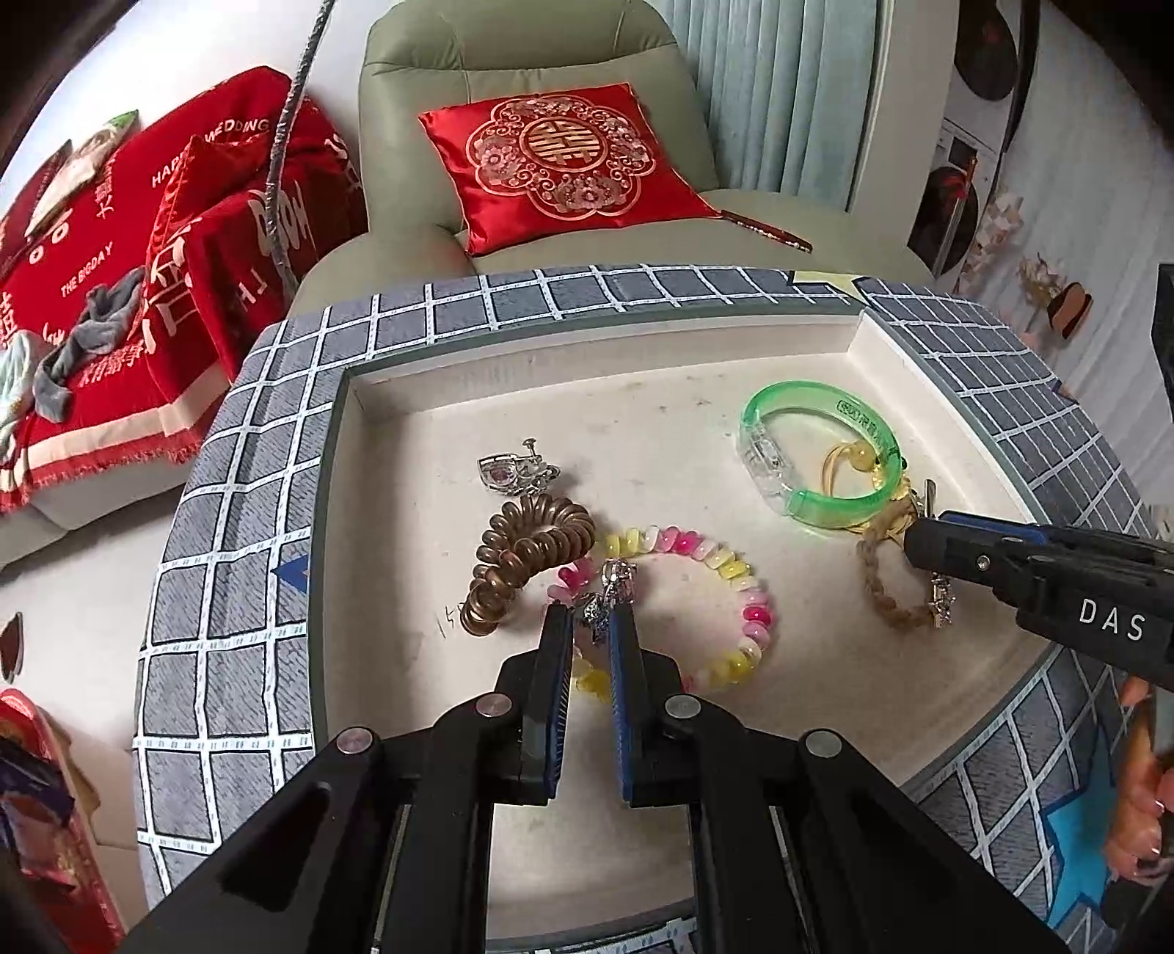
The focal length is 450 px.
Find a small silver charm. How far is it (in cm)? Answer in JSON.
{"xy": [511, 475], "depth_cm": 16.6}
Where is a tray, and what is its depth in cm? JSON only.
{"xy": [637, 409], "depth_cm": 20.2}
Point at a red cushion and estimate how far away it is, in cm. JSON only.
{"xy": [544, 164], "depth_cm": 55.5}
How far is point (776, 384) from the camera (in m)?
0.19
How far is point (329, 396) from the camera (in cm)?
21.7
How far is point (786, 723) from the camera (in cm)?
12.1
